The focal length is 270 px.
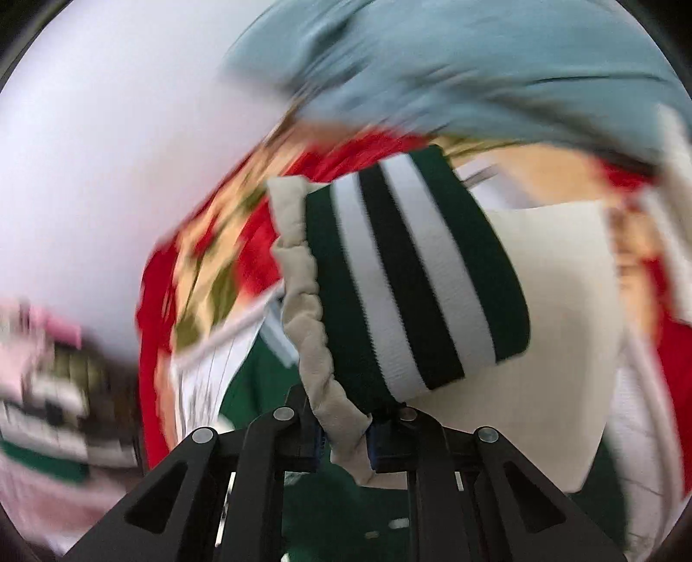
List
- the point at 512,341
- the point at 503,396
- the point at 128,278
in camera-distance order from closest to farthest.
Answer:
the point at 512,341 → the point at 503,396 → the point at 128,278

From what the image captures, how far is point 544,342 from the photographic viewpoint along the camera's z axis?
0.391 feet

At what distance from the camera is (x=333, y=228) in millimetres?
85

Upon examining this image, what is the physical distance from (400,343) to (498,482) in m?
0.049

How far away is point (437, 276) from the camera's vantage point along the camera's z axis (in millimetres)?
69

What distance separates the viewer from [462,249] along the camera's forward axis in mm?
68

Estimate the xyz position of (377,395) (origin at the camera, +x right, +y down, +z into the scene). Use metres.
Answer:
(0.010, 0.030, 0.074)

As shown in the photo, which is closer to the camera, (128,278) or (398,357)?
(398,357)

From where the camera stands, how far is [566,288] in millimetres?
119

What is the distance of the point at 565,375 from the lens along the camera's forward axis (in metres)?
0.109

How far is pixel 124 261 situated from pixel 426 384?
1222 mm

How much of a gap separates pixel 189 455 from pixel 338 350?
0.056 m

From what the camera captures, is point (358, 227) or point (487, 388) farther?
point (487, 388)

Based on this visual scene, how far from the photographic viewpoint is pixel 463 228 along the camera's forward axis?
0.070 meters

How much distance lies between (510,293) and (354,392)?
0.176ft

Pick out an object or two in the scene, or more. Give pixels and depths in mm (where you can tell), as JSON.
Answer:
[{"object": "light blue garment", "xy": [475, 73]}, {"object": "red cloth", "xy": [190, 241]}, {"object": "cream sleeve", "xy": [553, 346], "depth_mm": 116}, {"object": "pale wall", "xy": [108, 172]}]

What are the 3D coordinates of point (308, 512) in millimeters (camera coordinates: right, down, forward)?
(-41, 250, 225)

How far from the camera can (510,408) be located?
11.7 centimetres
